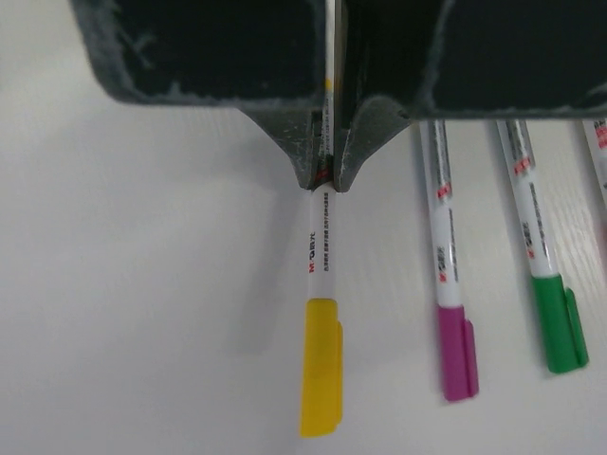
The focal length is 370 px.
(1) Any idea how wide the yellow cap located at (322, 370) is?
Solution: approx. 1.2 cm
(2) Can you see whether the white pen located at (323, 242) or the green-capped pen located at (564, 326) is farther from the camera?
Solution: the green-capped pen
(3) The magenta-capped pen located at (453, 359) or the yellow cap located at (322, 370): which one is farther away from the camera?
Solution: the magenta-capped pen
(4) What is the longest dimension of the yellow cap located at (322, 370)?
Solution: approx. 4.0 cm
